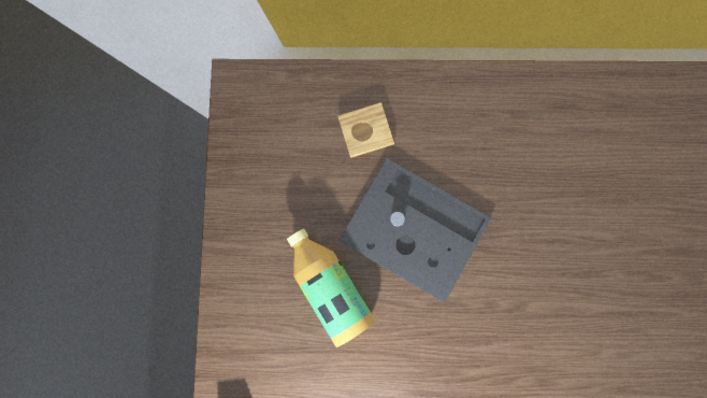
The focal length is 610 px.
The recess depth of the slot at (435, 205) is 0.9 cm.
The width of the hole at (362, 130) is 3.4 cm.
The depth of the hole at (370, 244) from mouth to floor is 0.4 cm.
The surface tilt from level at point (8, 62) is 90 degrees.
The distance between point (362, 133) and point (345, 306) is 27.0 cm.
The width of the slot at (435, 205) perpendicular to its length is 4.2 cm.
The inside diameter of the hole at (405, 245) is 3.0 cm.
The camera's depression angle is 85 degrees.
